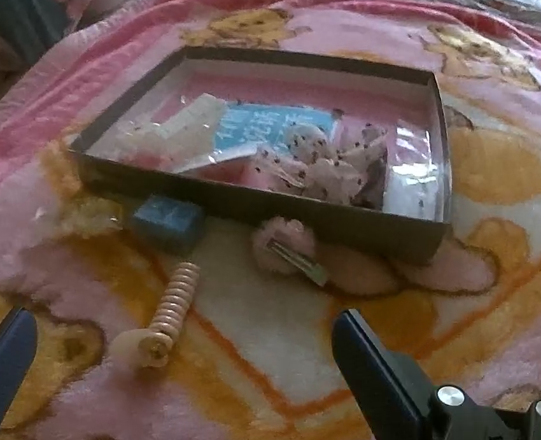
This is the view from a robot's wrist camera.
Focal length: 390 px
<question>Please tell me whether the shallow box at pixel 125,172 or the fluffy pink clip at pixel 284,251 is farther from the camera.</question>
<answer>shallow box</answer>
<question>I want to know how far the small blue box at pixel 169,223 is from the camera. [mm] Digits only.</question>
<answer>252</answer>
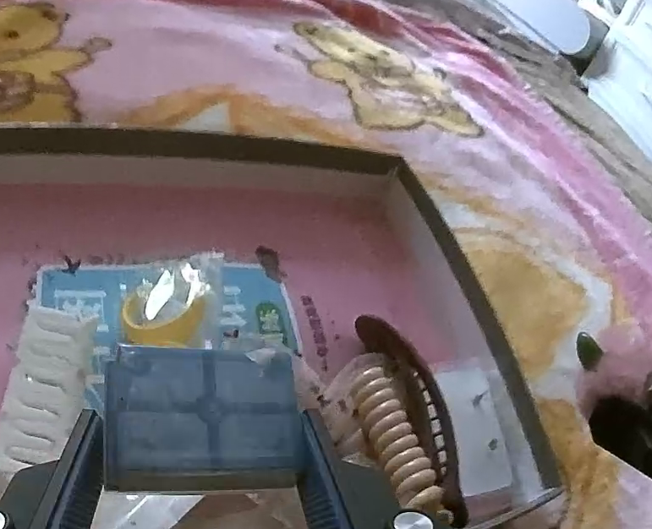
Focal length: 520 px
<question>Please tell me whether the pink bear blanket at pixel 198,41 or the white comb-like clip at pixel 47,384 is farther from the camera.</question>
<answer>pink bear blanket</answer>
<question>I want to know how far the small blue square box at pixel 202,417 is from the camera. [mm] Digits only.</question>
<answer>100</answer>
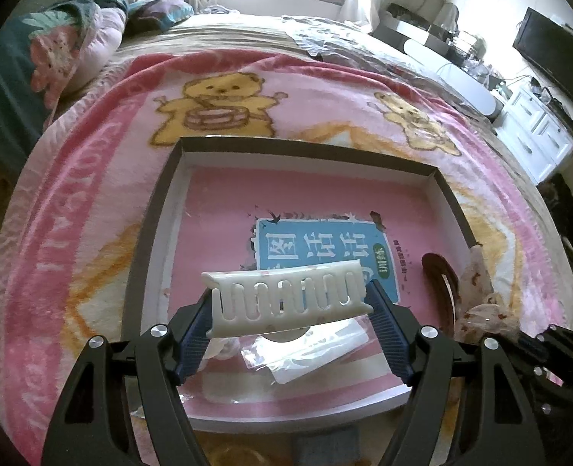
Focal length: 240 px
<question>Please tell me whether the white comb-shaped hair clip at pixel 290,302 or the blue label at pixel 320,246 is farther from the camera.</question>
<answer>blue label</answer>
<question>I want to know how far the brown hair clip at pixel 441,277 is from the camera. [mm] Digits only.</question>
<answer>182</answer>
